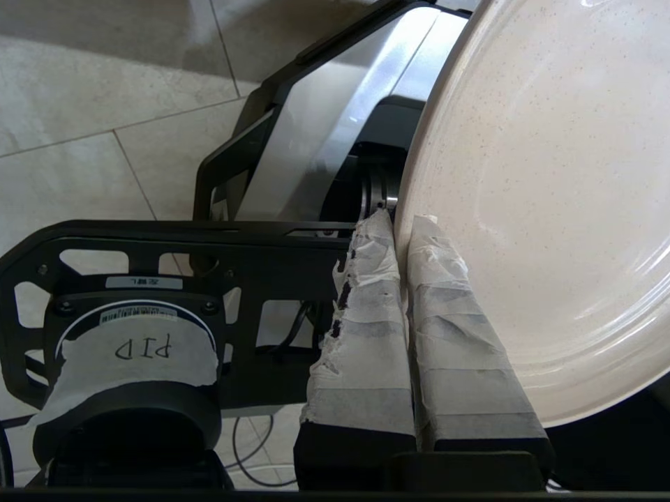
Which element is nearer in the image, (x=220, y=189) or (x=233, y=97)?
(x=220, y=189)

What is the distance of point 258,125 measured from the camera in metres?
0.482

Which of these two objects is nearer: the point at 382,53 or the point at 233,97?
the point at 382,53

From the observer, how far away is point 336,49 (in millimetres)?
454

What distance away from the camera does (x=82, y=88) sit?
629mm

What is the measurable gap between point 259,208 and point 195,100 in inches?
10.27

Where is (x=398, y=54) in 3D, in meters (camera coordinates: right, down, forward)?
(0.064, -0.197, 0.454)

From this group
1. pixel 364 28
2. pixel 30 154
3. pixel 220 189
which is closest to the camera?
pixel 364 28

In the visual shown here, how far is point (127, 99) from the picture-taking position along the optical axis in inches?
25.53

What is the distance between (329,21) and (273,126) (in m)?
0.273

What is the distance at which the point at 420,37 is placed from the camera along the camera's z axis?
1.476ft

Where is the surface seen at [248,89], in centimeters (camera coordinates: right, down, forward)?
(-12.7, -24.0, 68.3)

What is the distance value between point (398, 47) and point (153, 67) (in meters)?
0.367

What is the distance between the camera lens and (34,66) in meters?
0.603

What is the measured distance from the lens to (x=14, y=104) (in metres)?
0.620

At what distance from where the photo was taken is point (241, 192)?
0.524m

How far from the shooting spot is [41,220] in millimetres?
722

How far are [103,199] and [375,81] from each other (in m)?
0.475

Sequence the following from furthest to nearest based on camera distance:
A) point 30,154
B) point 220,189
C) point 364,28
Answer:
point 30,154 → point 220,189 → point 364,28

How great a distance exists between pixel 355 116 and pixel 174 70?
31.7cm

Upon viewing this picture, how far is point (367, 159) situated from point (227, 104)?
25.2 cm

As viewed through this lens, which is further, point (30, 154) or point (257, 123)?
point (30, 154)

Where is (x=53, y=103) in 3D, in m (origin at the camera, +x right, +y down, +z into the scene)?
(-0.378, -0.198, 0.629)
